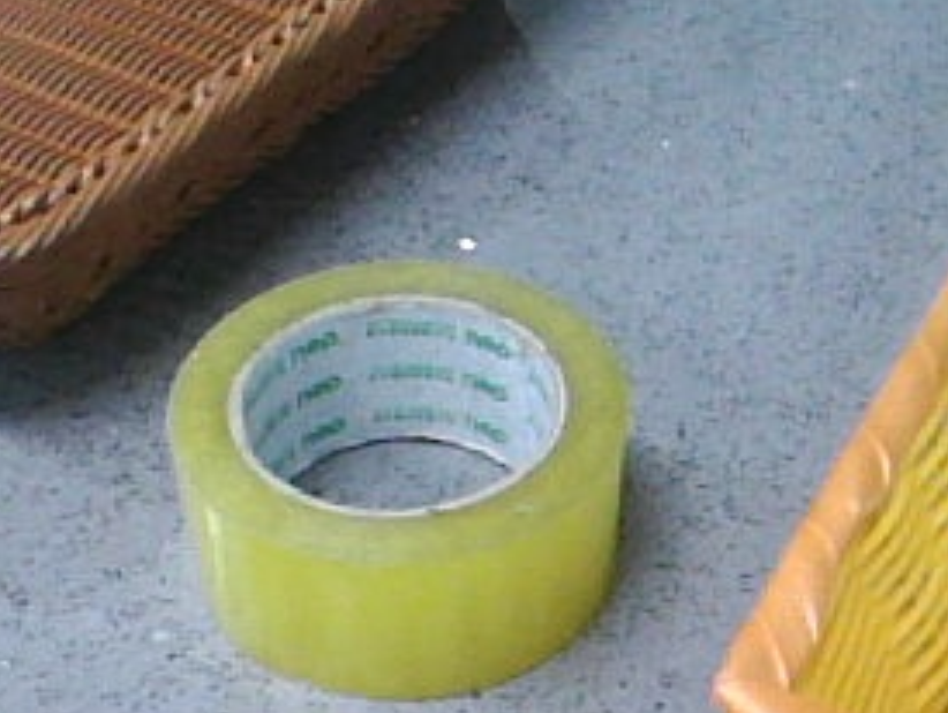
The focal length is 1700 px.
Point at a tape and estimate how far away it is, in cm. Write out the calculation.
Position in the image: (441, 600)
Endpoints: (178, 481), (621, 481)
Size in pixels = 621 - 178 = 443 px
True size ≈ 10.3 cm
Depth = focal length × true size / size in pixels = 1700 × 10.3 / 443 = 39.5 cm
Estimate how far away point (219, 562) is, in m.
0.401
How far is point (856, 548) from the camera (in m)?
0.339
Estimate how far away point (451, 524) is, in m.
0.378
